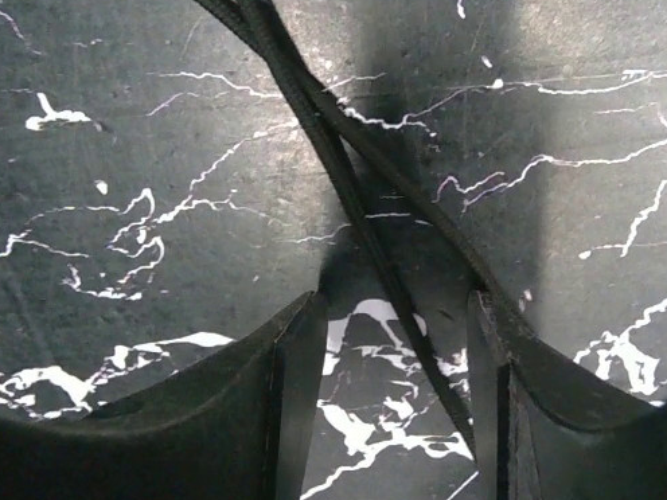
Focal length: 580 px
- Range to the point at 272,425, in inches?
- about 4.2 inches
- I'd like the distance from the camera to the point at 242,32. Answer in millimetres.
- about 132 millimetres
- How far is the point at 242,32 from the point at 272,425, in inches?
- about 3.3 inches
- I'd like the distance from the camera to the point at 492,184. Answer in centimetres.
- about 13.5 centimetres
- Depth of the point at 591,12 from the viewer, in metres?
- about 0.116 metres
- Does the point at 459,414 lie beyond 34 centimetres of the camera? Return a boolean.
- false
